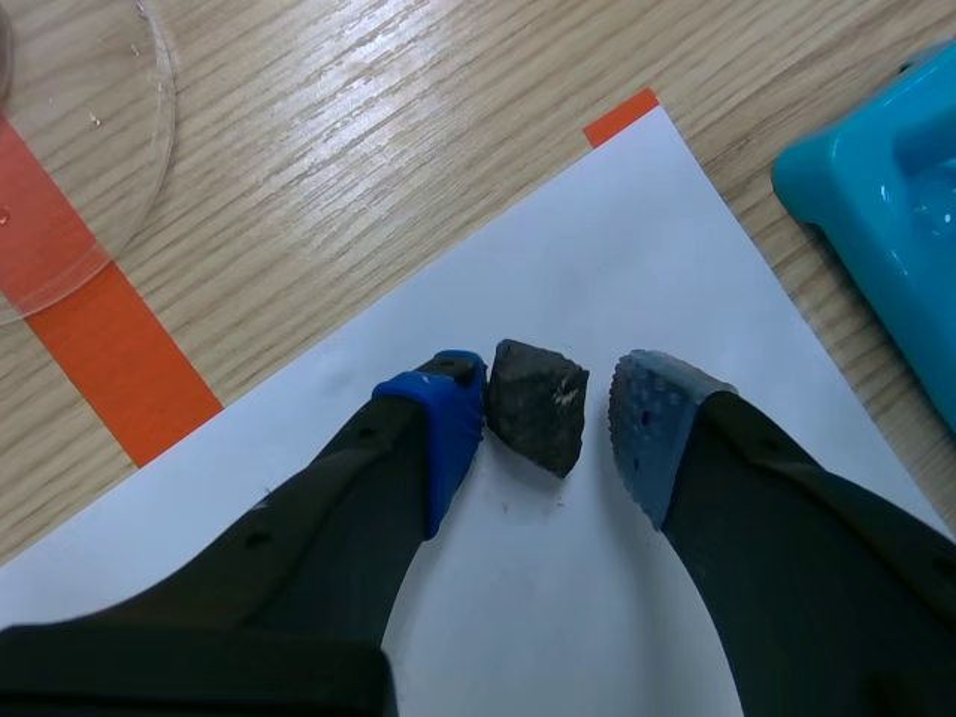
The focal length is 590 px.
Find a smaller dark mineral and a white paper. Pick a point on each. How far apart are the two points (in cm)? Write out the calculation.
Smaller dark mineral: at (535, 387), depth ≈ 12.9 cm
White paper: at (545, 604), depth ≈ 12.5 cm
Difference in the image plane ≈ 4.6 cm
Depth difference = 12.9 - 12.5 = 0.4 cm
Distance = √(difference in the image plane² + depth difference²) = √(4.6² + 0.4²) = 4.6 cm
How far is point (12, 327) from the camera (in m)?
0.112
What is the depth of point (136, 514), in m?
0.114
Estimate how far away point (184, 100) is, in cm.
11.8
